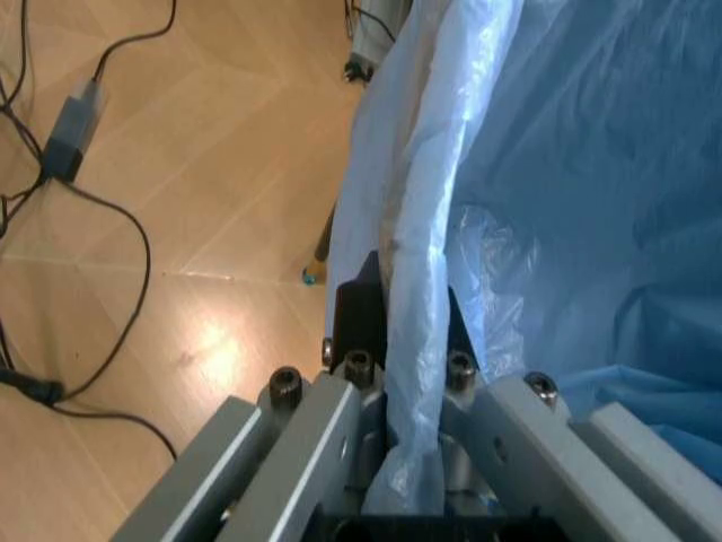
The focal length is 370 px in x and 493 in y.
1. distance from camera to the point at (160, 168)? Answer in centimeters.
~80.3 centimeters.
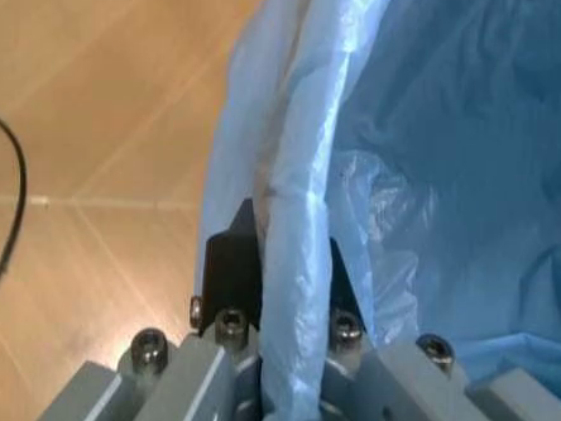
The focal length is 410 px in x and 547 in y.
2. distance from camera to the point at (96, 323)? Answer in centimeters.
~45.9 centimeters.
